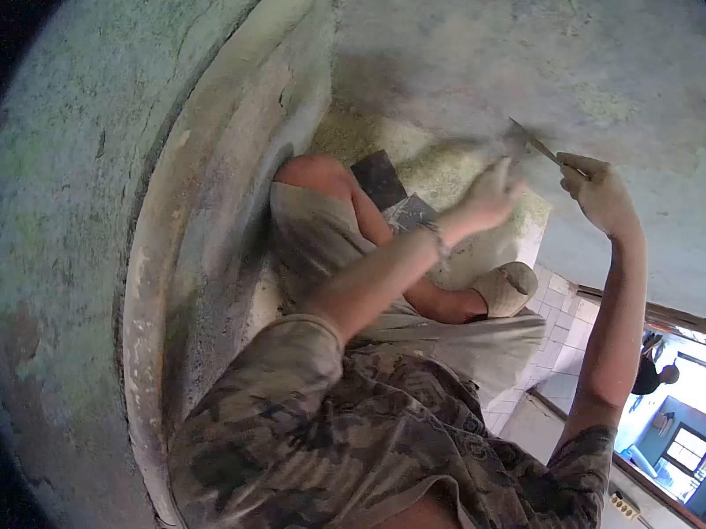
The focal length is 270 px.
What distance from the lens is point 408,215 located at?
536 mm

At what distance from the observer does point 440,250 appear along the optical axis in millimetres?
318

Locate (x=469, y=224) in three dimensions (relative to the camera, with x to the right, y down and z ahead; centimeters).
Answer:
(13.8, -4.9, 30.0)

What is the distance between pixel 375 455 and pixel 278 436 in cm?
7.3

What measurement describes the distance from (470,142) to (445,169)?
0.086 meters

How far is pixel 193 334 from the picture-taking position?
10.69 inches

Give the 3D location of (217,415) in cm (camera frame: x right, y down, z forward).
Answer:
(-9.7, 10.2, 14.9)

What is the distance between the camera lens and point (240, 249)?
1.183ft

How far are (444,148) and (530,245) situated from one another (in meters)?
0.317

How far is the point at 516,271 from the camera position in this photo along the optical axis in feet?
1.614

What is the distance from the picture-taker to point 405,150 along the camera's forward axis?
0.528m

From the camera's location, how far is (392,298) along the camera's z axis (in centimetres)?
33.8

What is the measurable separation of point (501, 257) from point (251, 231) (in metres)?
0.522

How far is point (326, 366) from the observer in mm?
236

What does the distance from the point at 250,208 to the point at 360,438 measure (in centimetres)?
30.3

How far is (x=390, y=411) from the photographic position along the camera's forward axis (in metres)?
0.218

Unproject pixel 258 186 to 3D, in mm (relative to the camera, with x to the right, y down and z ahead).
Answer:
(-129, -105, 342)

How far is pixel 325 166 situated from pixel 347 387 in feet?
1.006
